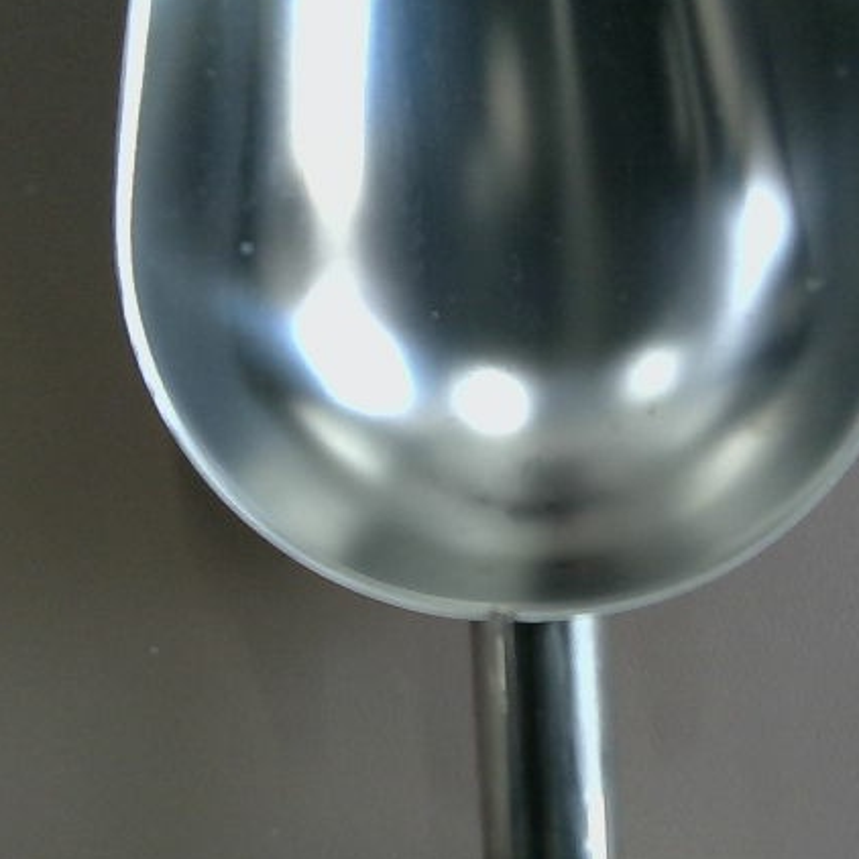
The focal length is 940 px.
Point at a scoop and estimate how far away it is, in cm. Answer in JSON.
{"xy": [524, 279], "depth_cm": 14.0}
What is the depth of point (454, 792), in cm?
17.6
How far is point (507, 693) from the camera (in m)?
0.13
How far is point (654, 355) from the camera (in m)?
0.14
